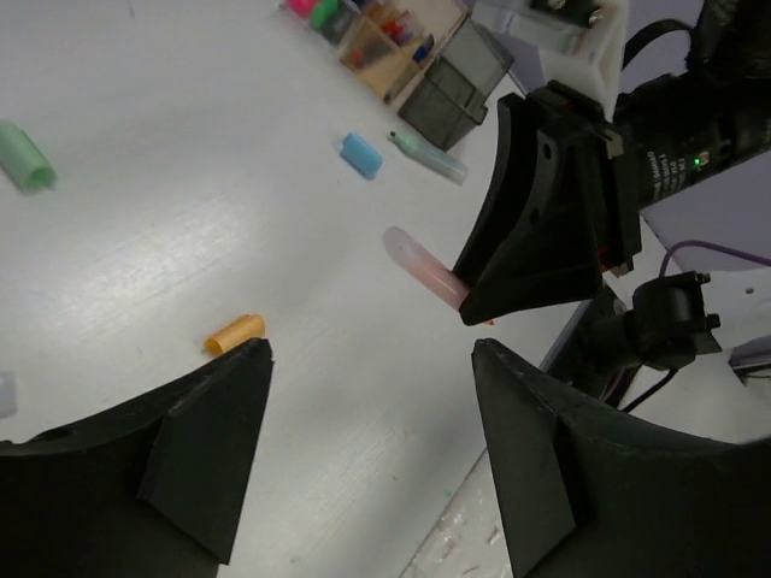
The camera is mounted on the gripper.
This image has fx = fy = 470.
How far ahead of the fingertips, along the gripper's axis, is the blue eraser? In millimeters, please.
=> 321 millimeters
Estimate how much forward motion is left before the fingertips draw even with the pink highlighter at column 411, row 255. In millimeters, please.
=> 92 millimeters
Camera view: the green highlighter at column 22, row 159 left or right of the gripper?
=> left
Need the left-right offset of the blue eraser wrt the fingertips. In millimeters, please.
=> left 22 millimeters
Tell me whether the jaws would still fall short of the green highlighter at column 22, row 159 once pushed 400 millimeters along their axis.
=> no
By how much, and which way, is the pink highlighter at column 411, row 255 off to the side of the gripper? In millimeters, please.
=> right 18 millimeters
